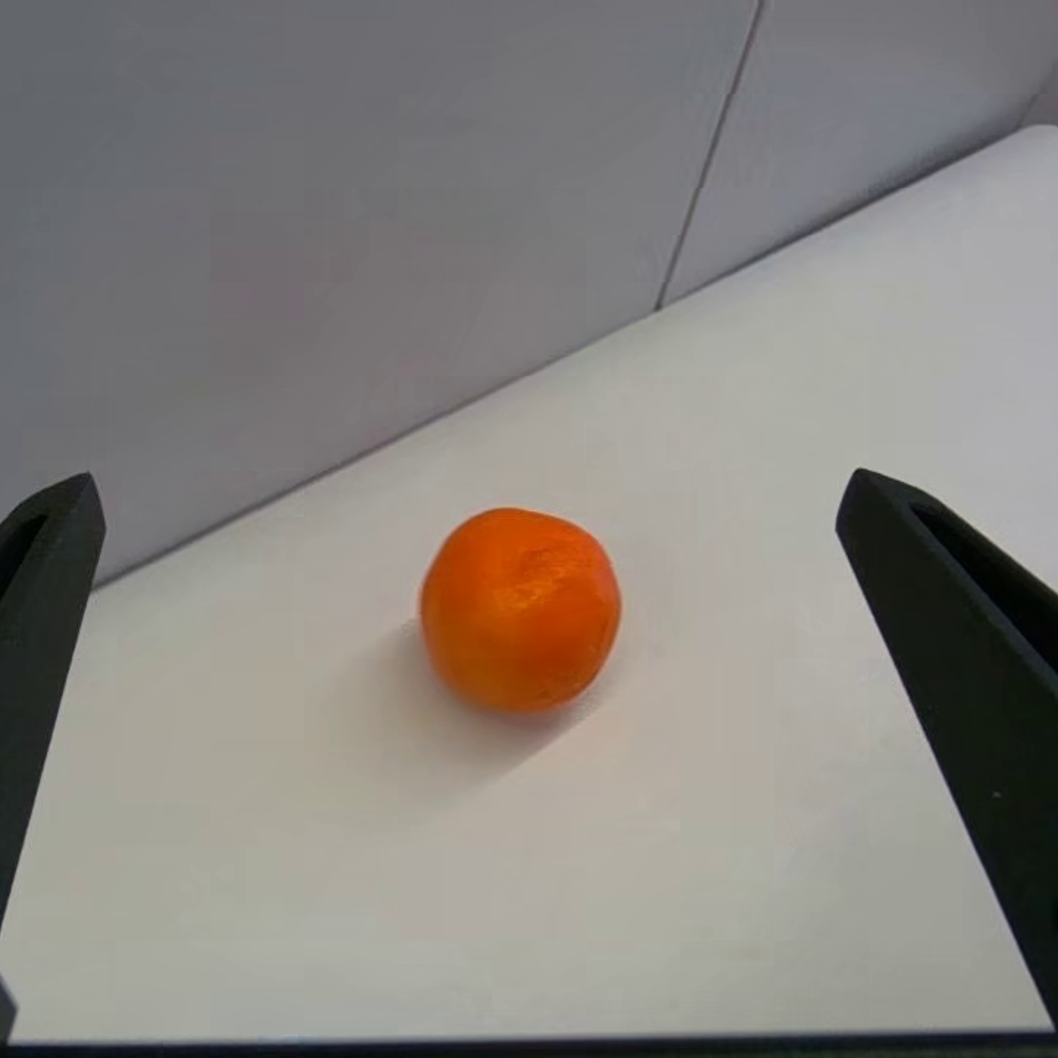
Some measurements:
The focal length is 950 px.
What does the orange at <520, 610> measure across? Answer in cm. About 7.4 centimeters, judging by the image.
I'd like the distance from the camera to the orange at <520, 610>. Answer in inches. Looks like 13.1 inches.
